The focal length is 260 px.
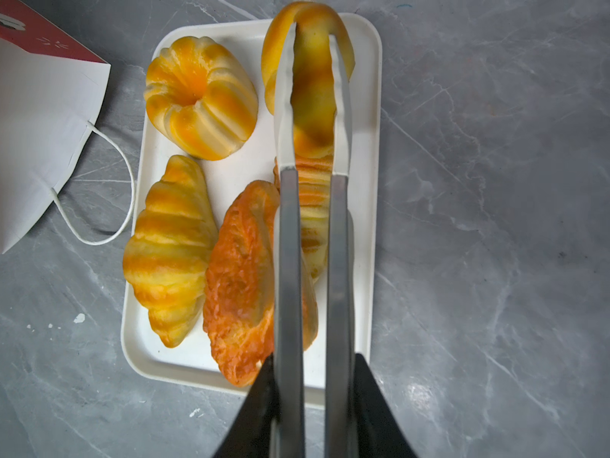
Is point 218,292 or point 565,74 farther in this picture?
point 565,74

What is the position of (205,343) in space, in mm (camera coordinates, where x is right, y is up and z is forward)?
(-89, -96, 236)

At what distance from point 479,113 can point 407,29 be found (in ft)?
0.308

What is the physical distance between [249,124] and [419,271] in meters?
0.187

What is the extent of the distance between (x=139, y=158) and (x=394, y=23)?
27.3 centimetres

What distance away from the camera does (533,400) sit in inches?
7.32

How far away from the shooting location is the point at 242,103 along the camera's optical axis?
8.35 inches

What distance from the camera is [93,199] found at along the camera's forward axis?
0.273 meters

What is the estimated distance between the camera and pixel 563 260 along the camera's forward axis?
0.187m

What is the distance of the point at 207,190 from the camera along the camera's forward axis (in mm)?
246

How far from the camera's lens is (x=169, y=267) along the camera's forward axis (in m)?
0.194

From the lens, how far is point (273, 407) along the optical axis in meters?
0.076

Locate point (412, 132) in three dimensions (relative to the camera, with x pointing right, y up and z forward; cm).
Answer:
(9.2, 7.7, 21.4)

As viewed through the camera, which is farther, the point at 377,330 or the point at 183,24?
the point at 183,24

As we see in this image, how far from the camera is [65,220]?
27.8 cm

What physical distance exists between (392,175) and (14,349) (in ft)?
1.355

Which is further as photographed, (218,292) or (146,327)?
(146,327)

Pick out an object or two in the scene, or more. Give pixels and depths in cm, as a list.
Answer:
- white tray (175, 357): 24.1 cm
